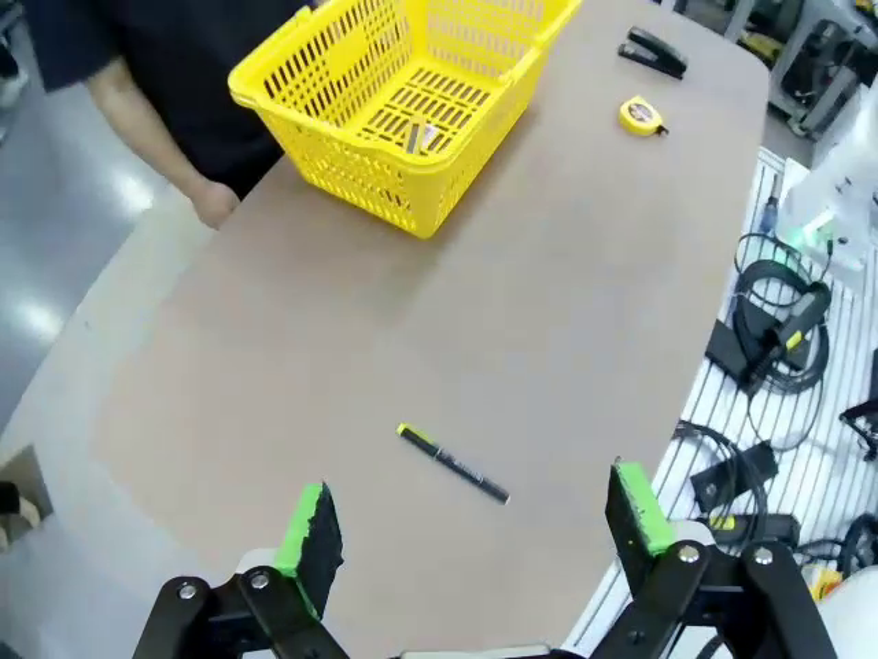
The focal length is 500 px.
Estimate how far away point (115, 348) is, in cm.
147.7
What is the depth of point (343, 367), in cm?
52.7
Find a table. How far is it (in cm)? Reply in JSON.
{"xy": [549, 304], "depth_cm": 55.2}
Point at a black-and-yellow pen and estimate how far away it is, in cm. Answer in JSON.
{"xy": [453, 466], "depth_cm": 48.7}
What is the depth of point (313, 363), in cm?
52.9
